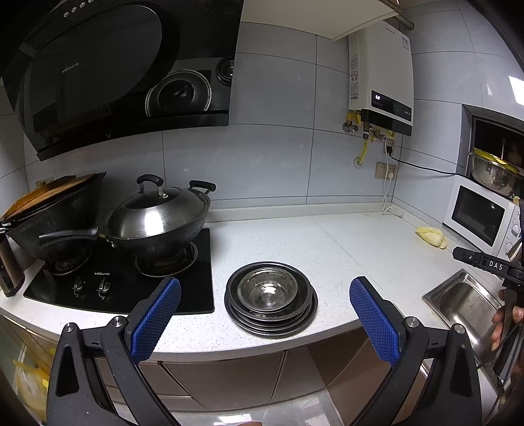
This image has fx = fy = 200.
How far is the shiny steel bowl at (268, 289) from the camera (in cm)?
44.0
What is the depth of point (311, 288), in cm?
41.8
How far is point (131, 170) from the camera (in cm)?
64.4
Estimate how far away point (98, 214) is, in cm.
67.0
